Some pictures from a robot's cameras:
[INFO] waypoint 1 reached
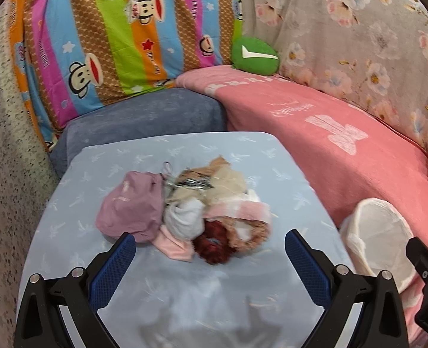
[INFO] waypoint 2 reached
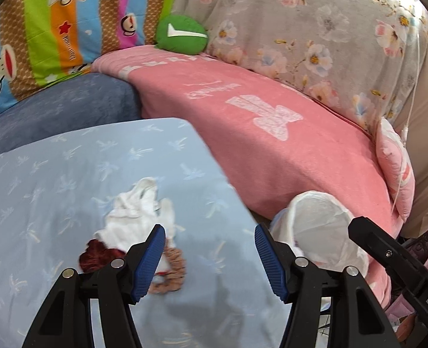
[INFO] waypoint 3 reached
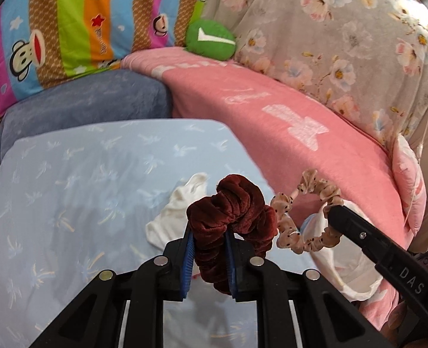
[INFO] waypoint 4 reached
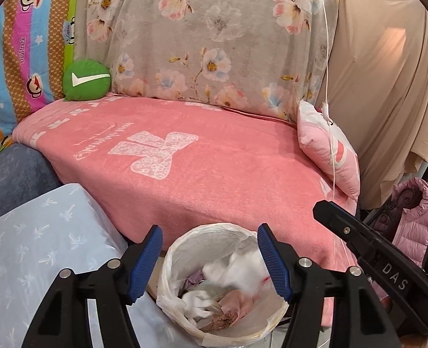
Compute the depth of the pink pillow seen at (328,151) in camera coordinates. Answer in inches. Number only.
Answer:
21
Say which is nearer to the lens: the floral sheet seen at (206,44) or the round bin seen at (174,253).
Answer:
round bin
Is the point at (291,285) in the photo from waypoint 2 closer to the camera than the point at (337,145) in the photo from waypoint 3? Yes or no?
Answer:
yes
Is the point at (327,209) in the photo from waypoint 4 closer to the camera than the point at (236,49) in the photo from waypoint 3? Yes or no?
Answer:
yes
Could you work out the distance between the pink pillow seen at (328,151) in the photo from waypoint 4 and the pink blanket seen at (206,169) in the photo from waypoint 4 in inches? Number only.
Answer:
17
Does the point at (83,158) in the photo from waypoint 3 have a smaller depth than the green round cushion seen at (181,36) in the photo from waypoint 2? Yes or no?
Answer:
yes
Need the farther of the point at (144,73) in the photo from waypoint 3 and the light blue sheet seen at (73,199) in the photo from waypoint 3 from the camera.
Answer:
point at (144,73) in the photo from waypoint 3
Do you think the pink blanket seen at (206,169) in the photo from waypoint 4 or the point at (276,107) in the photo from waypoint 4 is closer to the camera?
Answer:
pink blanket seen at (206,169) in the photo from waypoint 4
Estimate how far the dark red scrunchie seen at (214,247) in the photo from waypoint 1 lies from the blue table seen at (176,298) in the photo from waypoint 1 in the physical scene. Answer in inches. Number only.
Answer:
4
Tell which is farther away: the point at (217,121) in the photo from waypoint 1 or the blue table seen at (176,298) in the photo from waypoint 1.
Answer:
point at (217,121) in the photo from waypoint 1
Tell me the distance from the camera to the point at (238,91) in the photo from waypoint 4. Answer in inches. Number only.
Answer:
34
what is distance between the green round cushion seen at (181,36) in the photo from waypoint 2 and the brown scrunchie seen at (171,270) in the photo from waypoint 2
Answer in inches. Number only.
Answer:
48
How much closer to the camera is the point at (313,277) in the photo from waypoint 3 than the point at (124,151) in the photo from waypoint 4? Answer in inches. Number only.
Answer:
17
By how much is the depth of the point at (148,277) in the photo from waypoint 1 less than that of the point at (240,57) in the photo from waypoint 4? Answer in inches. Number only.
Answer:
20
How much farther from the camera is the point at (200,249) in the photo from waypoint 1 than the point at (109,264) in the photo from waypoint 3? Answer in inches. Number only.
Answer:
3
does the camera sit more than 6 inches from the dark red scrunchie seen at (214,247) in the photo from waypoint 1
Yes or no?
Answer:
yes
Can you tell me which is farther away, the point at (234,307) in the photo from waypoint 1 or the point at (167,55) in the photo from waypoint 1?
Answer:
point at (167,55) in the photo from waypoint 1
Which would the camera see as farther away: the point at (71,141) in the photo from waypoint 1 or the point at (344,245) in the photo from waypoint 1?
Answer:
point at (71,141) in the photo from waypoint 1
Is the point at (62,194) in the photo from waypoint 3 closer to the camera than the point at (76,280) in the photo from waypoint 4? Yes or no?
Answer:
no
